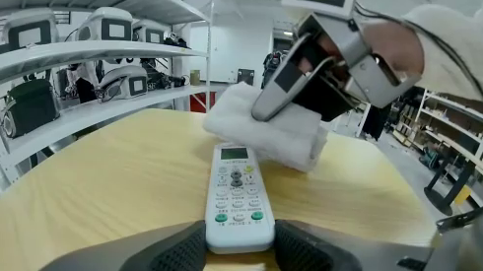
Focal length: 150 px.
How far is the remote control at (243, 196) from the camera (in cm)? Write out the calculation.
Physical size ≈ 4.6 cm
Edges: (207, 199), (267, 195)
Size in pixels = sqrt((267 - 207)^2 + (199 - 195)^2) = 60 px
Depth = focal length * physical size / size in pixels = 150 * 4.6 / 60 = 11.5 cm
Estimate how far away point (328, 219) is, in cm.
11.7
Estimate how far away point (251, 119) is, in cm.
17.5
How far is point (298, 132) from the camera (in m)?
0.158
